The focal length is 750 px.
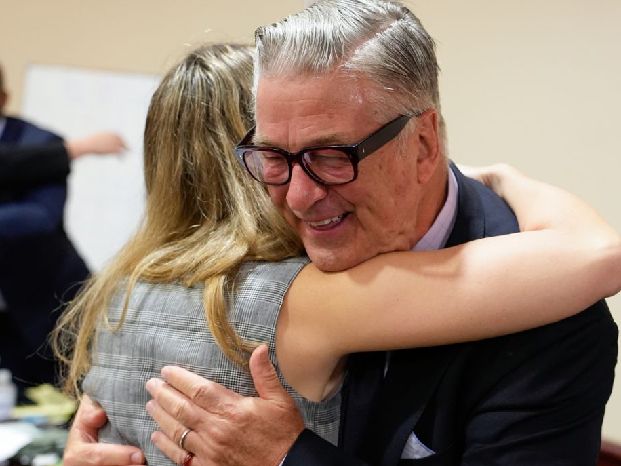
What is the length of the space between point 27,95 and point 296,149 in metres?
4.54

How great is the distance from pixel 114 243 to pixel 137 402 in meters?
3.88

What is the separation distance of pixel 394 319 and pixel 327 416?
0.23 metres

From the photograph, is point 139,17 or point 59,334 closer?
point 59,334

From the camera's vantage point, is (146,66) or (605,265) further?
(146,66)

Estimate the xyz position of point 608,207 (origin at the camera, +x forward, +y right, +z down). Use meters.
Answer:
(2.75, 1.09, -0.09)

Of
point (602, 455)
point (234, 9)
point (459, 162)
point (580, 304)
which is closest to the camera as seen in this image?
point (580, 304)

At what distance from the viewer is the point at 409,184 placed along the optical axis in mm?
1194

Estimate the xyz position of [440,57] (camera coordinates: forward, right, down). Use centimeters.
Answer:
(328, 57, -76)

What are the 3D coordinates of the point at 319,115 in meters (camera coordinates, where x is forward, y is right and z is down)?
(1.09, 0.01, -0.17)

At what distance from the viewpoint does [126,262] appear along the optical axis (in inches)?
54.3

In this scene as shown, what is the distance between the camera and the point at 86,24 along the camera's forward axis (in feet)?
16.9

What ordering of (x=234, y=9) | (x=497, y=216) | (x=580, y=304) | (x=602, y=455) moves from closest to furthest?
(x=580, y=304), (x=497, y=216), (x=602, y=455), (x=234, y=9)

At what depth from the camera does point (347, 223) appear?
3.79 feet

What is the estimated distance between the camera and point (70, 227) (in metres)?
4.98

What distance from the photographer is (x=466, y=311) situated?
1060 millimetres

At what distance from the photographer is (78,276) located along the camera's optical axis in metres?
3.49

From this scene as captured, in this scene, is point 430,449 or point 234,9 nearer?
point 430,449

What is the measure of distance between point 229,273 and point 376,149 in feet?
1.00

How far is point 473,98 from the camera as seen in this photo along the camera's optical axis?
3.21 meters

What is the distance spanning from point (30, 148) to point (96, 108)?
179 centimetres

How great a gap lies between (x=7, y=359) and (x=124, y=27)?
2.56 meters

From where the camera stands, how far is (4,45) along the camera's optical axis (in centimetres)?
521
